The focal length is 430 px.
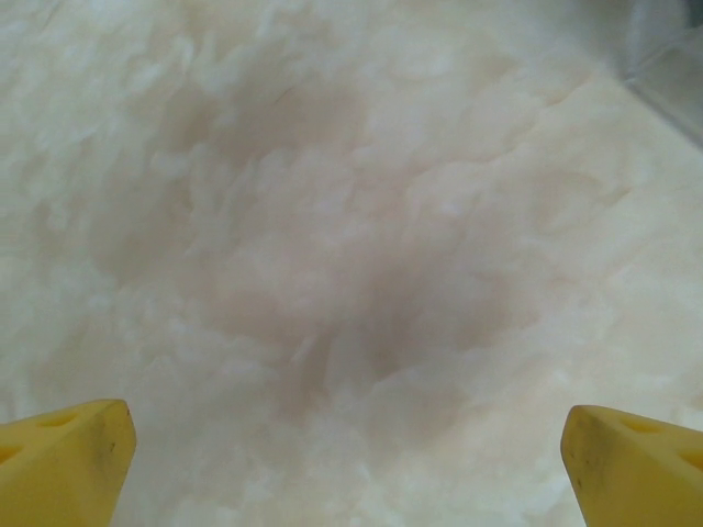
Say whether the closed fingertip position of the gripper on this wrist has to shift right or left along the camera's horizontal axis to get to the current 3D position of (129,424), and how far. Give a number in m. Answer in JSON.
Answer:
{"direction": "left", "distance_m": 0.048}

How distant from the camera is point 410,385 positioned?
0.574 feet

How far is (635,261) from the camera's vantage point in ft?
0.506

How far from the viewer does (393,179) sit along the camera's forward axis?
18.6cm

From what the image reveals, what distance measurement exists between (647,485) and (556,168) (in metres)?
0.126

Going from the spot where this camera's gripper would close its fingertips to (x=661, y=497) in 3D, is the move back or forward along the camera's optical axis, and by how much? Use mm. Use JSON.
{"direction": "back", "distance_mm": 28}

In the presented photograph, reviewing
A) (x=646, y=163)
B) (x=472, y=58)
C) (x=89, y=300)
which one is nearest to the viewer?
(x=646, y=163)

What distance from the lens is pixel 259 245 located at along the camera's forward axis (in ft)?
0.669

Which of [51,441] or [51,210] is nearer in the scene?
[51,441]

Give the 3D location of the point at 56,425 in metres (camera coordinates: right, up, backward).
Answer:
(-0.053, -0.029, -0.078)

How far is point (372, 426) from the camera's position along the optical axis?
17.8 cm

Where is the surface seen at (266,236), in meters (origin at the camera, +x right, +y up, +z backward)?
(-0.037, 0.014, -0.203)

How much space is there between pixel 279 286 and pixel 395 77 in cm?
10.7

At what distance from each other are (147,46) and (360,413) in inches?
8.94

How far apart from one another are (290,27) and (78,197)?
0.497 ft

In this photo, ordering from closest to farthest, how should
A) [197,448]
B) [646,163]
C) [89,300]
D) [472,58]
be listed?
[646,163] → [472,58] → [197,448] → [89,300]

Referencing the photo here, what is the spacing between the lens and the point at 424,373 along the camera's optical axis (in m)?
0.174

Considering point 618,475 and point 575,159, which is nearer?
point 618,475

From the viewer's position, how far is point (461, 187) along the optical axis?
0.177m

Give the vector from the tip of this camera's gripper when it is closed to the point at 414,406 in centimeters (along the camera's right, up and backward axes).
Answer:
(2.8, -2.2, -8.0)

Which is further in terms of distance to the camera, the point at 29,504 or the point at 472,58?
the point at 472,58

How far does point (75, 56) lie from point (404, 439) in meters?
0.284

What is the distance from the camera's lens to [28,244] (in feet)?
0.833

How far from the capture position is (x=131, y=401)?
0.715ft

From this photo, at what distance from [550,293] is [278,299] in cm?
11.4

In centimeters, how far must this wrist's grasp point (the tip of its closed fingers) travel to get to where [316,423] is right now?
9.9

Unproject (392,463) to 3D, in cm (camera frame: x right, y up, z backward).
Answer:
(2.0, -8.0, -17.4)
